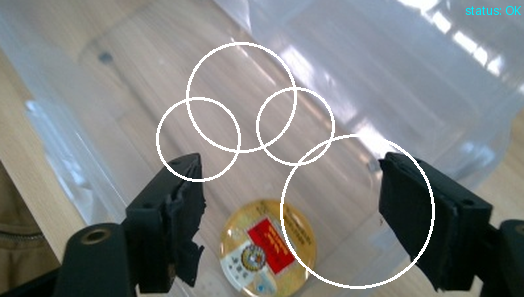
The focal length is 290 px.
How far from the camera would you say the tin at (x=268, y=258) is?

It's about 0.197 meters away.

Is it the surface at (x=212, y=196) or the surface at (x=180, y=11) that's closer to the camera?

The surface at (x=212, y=196) is the nearer one.

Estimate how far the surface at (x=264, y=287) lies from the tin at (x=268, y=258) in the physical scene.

My estimate is 0.019 meters.

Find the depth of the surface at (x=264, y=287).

About 0.191 meters.

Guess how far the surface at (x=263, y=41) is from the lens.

0.282 meters, roughly.

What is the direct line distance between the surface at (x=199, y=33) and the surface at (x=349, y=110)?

It's about 0.166 meters.

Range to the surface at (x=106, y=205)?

The camera is 0.242 meters from the surface at (x=106, y=205).

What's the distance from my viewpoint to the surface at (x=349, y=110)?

0.256 meters or so.

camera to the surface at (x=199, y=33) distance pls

0.289 meters, roughly.

